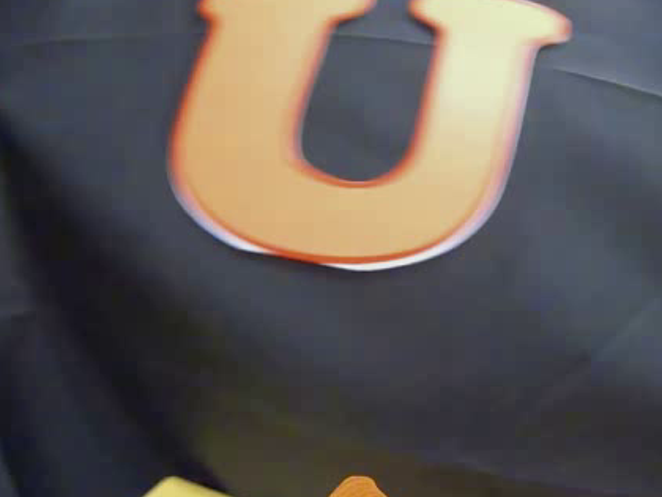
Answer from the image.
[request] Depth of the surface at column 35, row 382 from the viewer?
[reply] 19.7 in
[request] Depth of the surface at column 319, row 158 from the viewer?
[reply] 15.7 in
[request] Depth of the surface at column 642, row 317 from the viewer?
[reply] 13.3 in
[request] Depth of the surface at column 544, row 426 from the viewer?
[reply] 14.6 in
